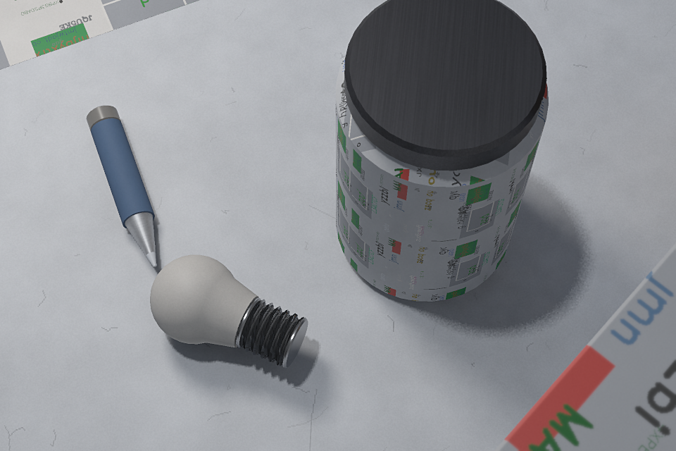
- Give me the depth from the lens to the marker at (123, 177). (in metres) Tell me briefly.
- Roughly 0.603 m.
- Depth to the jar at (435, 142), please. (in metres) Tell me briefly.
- 0.465 m from the camera.
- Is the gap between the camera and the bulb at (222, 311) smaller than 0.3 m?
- No
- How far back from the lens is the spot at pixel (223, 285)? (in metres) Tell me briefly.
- Looks like 0.556 m.
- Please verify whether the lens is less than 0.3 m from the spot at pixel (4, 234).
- No
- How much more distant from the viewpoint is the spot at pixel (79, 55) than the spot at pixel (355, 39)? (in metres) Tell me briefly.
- It's 0.169 m farther away.
